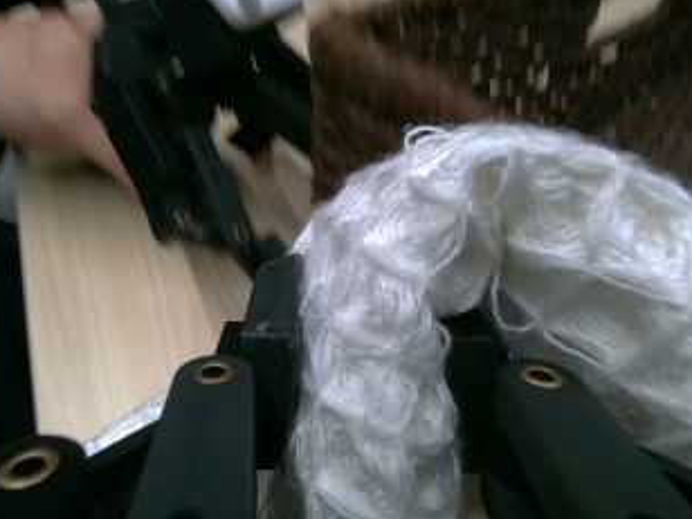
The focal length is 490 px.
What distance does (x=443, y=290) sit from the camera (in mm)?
79

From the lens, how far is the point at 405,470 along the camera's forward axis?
0.226ft

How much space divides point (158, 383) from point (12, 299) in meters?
0.161

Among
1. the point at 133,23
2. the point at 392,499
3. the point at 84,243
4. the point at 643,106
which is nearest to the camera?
the point at 392,499

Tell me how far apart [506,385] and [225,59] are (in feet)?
0.486

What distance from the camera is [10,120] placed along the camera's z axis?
7.50 inches

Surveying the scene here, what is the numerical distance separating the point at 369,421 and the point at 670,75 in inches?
14.71

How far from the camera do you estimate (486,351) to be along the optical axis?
0.077 metres

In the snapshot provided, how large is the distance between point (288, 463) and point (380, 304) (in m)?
0.030

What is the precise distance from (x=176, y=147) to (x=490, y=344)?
0.457ft

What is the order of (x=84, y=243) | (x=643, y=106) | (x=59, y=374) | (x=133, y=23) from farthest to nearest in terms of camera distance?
(x=643, y=106) > (x=84, y=243) > (x=59, y=374) > (x=133, y=23)

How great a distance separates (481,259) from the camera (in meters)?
0.080

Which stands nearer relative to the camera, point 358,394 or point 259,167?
point 358,394

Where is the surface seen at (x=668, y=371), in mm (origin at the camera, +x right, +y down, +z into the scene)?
(50, 18, 81)

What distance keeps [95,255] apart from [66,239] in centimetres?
2.0

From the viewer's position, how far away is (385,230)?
0.075 metres

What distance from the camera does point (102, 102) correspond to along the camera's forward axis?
164 millimetres

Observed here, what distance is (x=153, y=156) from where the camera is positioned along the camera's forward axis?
6.39 inches

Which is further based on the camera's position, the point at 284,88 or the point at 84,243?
the point at 84,243

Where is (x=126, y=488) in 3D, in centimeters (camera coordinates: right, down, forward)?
(-3.0, 3.1, 6.3)

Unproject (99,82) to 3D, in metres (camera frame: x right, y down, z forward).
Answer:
(-0.086, -0.062, 0.162)

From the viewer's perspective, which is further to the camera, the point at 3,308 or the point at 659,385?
the point at 3,308

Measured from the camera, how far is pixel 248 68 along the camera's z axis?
190mm
